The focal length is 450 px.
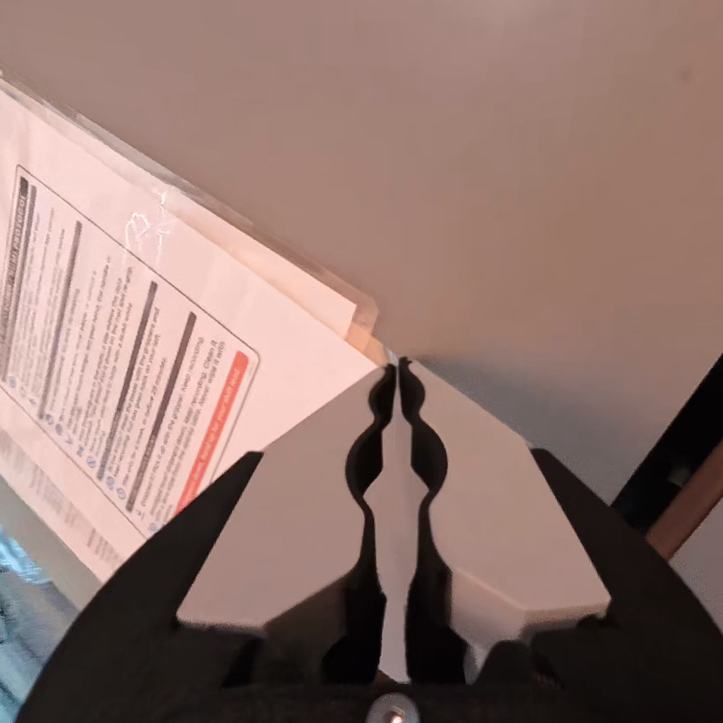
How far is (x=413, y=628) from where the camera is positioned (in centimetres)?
16.1

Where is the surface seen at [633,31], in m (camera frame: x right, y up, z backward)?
(0.069, 0.082, -0.117)

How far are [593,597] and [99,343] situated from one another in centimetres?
24.9

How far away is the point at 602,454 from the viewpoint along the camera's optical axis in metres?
0.125

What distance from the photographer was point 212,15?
0.187m

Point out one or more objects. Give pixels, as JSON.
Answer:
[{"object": "clear plastic sleeve", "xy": [109, 312]}]

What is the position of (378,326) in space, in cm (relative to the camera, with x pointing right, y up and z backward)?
(0.8, 1.1, -16.1)

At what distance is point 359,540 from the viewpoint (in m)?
0.073

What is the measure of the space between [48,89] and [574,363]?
266 millimetres

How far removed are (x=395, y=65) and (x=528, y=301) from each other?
0.085 meters

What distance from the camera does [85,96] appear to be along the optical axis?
0.749ft

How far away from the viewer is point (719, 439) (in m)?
0.110

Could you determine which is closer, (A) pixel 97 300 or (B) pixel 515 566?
(B) pixel 515 566

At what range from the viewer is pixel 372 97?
0.156 metres

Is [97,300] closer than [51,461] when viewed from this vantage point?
Yes

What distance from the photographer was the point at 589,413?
126 millimetres

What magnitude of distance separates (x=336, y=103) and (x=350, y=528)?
0.471 feet

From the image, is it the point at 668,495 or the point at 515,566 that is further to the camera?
the point at 668,495
